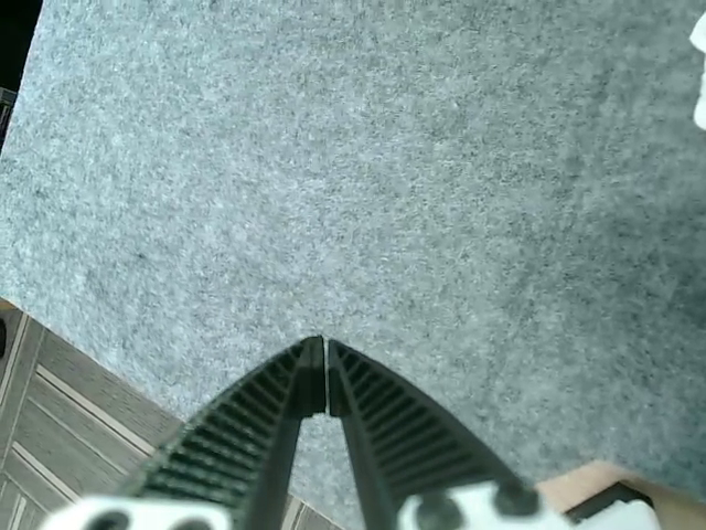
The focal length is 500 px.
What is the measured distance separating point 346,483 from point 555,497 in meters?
0.098

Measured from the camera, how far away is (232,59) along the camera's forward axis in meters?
0.292

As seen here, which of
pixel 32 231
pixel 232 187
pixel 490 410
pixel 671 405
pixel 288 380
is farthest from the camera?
pixel 32 231

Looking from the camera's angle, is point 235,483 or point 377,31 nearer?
point 235,483

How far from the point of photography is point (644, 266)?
20.3cm

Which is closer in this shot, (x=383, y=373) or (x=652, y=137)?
(x=383, y=373)

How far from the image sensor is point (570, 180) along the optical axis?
217mm

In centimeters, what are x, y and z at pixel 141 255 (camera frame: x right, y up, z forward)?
(-13.2, 0.7, 31.4)

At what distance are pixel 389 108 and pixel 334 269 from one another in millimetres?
87

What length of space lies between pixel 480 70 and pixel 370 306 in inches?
4.90

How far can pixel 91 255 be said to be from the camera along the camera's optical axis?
0.331 metres

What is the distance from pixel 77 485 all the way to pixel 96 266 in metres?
1.188

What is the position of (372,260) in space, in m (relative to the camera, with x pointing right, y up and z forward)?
(0.011, 0.003, 0.252)

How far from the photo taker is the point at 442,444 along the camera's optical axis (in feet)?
0.299

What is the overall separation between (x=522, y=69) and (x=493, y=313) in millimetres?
111

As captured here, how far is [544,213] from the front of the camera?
8.66 inches

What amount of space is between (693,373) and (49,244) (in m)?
0.381

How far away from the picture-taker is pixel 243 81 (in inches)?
11.34

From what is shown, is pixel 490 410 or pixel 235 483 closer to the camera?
pixel 235 483

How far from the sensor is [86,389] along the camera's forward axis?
1254 mm

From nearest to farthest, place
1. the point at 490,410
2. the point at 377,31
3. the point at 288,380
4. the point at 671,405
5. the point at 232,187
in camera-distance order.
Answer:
the point at 288,380 < the point at 671,405 < the point at 490,410 < the point at 377,31 < the point at 232,187

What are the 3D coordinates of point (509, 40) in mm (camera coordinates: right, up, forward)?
(72, 104, 229)

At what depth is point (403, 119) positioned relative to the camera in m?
0.248
